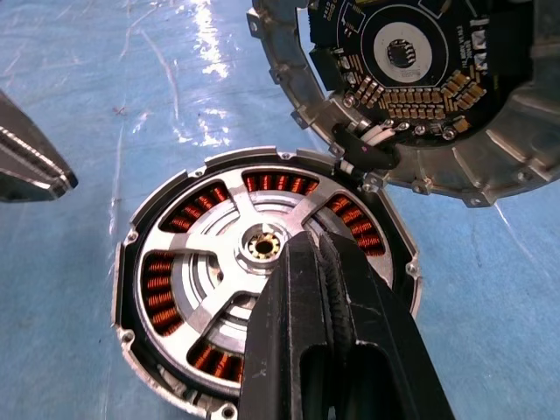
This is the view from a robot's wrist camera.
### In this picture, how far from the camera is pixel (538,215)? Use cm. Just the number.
15.2

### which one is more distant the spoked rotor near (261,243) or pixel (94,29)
pixel (94,29)

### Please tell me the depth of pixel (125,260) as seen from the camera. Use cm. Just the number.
10.9

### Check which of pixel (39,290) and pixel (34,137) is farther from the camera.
pixel (39,290)

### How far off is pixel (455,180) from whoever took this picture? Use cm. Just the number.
9.9

